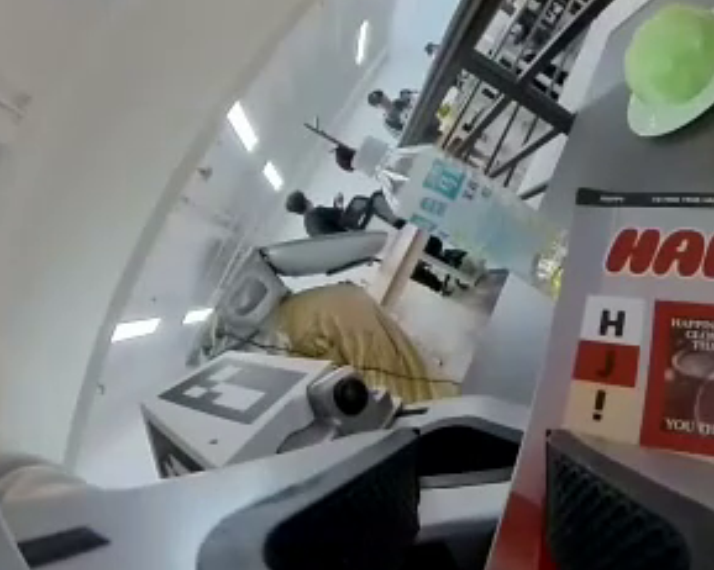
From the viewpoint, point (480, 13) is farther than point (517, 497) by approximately 56.7 cm.
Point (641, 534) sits 5.1 cm from the camera.
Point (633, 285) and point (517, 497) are 8.2 cm apart.
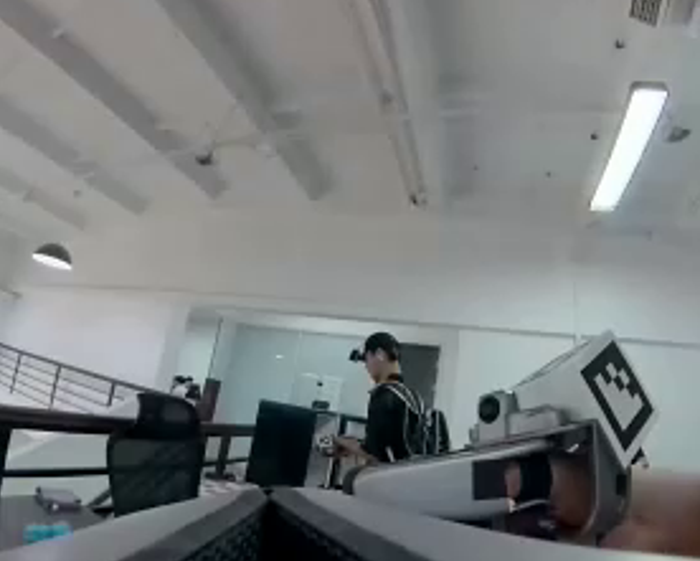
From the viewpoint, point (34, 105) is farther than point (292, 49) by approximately 49.4 cm.
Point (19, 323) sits 534.2 cm from the camera.
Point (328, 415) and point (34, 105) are 446.3 cm apart.
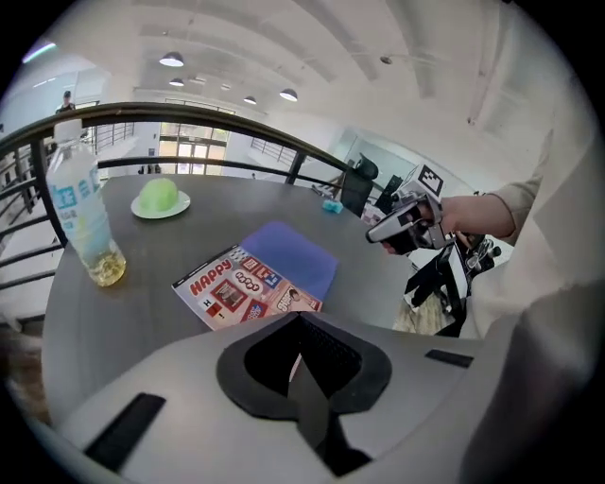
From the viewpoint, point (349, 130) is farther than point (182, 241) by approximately 353.9 cm.
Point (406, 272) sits 53.5 cm from the camera.
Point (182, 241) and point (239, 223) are 14.9 cm apart.
